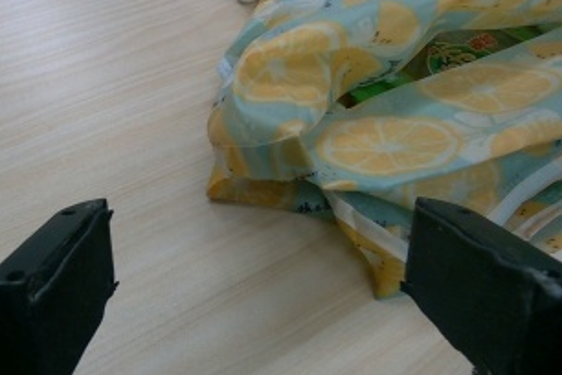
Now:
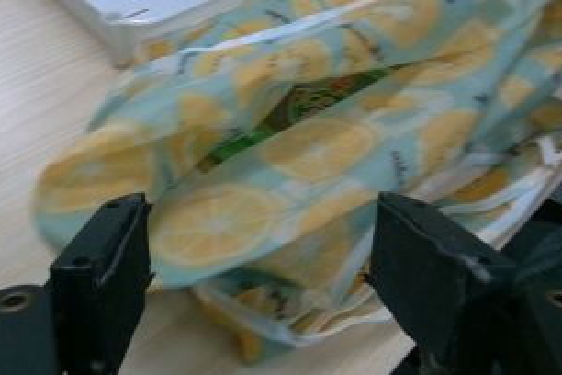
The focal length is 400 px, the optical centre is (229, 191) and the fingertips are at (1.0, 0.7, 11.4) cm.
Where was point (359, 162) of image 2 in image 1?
[547, 98]
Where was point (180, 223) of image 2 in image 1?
[346, 143]
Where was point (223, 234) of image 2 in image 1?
[397, 153]
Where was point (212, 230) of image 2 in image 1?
[383, 150]
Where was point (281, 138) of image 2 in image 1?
[440, 79]
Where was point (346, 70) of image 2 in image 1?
[540, 6]
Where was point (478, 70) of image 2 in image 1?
out of view
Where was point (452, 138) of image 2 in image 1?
out of view
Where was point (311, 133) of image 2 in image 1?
[474, 75]
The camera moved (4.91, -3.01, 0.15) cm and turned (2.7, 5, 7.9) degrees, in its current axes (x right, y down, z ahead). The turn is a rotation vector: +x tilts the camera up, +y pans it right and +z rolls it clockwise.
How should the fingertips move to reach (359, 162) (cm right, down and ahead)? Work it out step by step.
Same point in image 1: (547, 98)
Lens distortion: small
Corrected for the turn = (547, 98) rotated by (-2.7, -5, -7.9) degrees = (477, 85)
Parallax in x = 477 - 359 = 118 px
Pixels from centre = 477 - 229 = 248 px
Depth = (focal length * move right - pixels from centre * move ahead) / parallax = (400 * 4.91 - 248 * 0.15) / 118 = (1964 - 37.2) / 118 = 1926.8 / 118 = 16.3 cm
Right of the camera = (x - centre x) * depth / focal length = (359 - 229) * 16.3 / 400 = 5.3 cm
Down from the camera = (y - centre y) * depth / focal length = (162 - 191) * 16.3 / 400 = -1.2 cm
Offset = (right, down, depth) - fingertips = (5.3, -1.2, 16.3) - (1.0, 0.7, 11.4) = (4.3, -1.9, 4.9) cm
Would closing now pinch that exact spot? no
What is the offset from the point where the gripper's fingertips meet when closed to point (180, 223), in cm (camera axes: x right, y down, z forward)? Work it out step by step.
Same point in image 1: (346, 143)
Lens distortion: small
Corrected for the turn = (346, 143) rotated by (-2.7, -5, -7.9) degrees = (302, 150)
Parallax in x = 302 - 180 = 122 px
Pixels from centre = 302 - 229 = 73 px
Depth = (focal length * move right - pixels from centre * move ahead) / parallax = (400 * 4.91 - 73 * 0.15) / 122 = (1964 - 10.95) / 122 = 1953.05 / 122 = 16.0 cm
Right of the camera = (x - centre x) * depth / focal length = (180 - 229) * 16.0 / 400 = -2.0 cm
Down from the camera = (y - centre y) * depth / focal length = (223 - 191) * 16.0 / 400 = 1.3 cm
Offset = (right, down, depth) - fingertips = (-2.0, 1.3, 16.0) - (1.0, 0.7, 11.4) = (-3.0, 0.6, 4.6) cm
Would closing now pinch that exact spot? no
